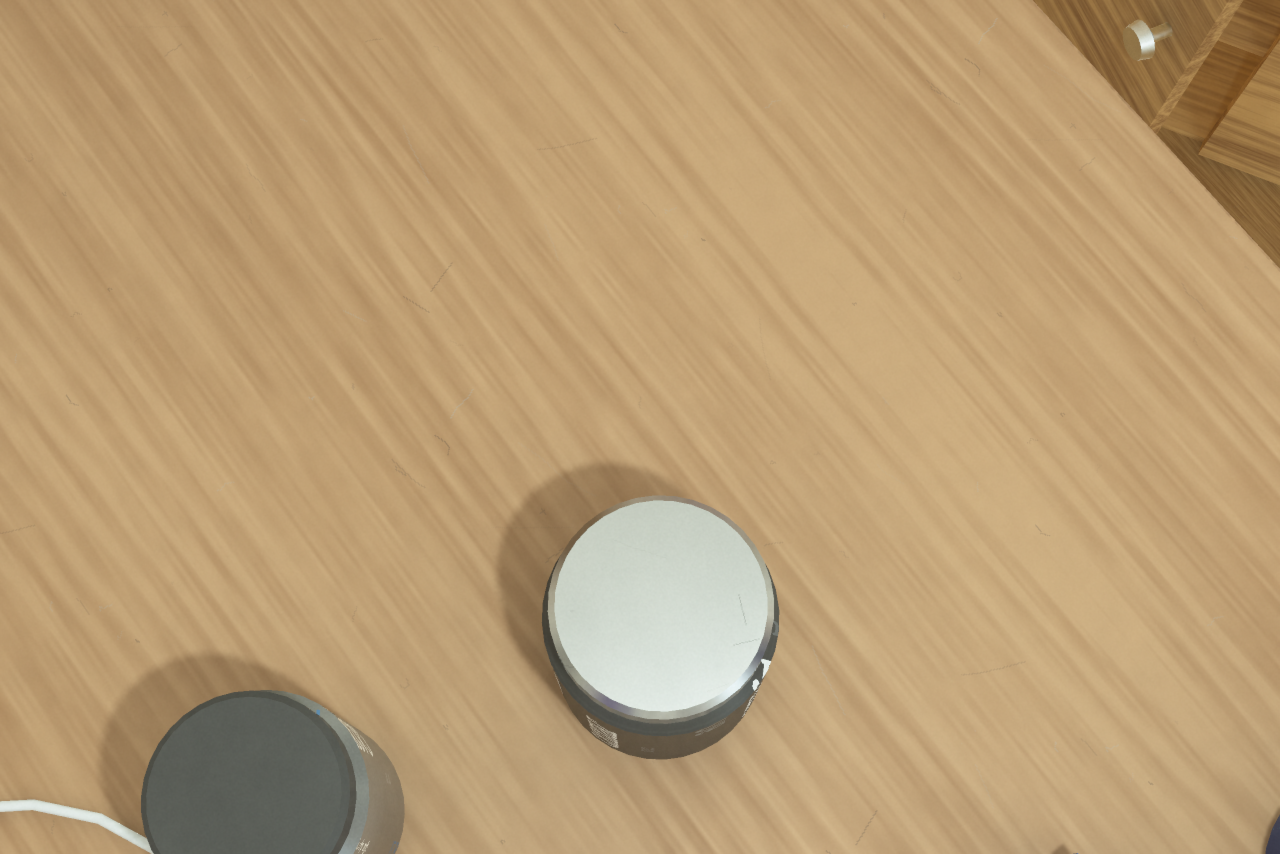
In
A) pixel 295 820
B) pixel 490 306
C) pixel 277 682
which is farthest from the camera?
pixel 490 306

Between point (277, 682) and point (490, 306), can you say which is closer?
point (277, 682)

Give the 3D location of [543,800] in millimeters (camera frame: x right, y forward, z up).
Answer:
(-32, 567, -124)

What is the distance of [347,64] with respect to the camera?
2.109 feet

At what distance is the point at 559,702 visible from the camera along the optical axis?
0.58 metres

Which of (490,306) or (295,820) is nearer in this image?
(295,820)

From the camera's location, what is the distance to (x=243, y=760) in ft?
1.55

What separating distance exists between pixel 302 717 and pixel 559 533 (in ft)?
0.46

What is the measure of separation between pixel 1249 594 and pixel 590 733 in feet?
0.76

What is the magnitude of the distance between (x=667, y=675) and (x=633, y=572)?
0.101 feet

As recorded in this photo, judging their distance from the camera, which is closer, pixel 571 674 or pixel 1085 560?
pixel 571 674

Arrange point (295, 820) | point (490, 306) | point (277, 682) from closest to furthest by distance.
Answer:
point (295, 820) < point (277, 682) < point (490, 306)

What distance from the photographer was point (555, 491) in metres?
0.60

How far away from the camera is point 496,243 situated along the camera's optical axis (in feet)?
2.04

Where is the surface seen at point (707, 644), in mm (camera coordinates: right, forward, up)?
(19, 480, -61)

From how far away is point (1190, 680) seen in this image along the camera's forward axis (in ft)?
1.89

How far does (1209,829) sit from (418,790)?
0.26 meters

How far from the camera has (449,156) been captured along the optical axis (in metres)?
0.63

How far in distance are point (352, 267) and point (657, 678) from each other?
22.1 centimetres

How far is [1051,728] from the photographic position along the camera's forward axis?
573 millimetres

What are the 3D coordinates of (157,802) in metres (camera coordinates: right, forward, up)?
(-0.133, 0.470, -0.104)

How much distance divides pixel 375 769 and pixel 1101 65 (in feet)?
3.16

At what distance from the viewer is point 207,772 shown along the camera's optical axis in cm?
47.2
